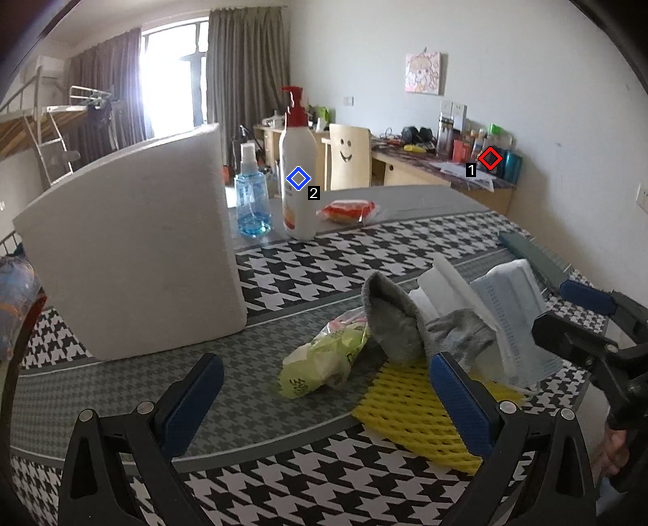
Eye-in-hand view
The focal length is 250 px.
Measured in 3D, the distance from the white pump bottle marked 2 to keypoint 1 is 112 cm.
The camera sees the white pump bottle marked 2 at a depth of 28 cm.
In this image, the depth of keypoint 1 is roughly 89 cm.
